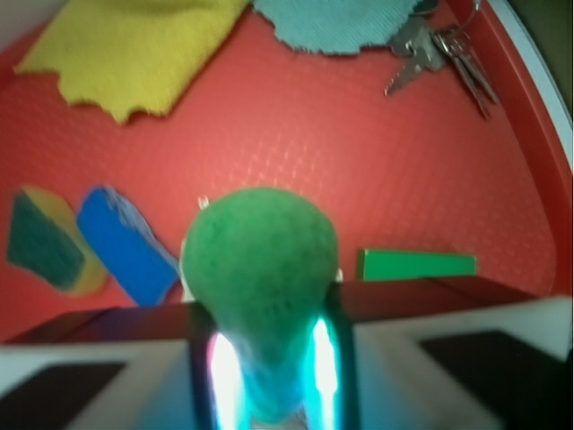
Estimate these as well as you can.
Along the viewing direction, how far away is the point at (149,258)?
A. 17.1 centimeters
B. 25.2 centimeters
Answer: A. 17.1 centimeters
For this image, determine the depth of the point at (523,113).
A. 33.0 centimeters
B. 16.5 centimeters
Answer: B. 16.5 centimeters
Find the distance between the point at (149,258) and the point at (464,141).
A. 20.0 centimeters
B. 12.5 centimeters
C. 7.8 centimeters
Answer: A. 20.0 centimeters
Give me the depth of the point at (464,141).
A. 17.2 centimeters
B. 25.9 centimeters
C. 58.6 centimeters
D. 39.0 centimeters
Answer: A. 17.2 centimeters
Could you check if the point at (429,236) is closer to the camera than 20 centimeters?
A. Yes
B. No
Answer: A. Yes
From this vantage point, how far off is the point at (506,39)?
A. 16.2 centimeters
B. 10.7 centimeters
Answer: A. 16.2 centimeters
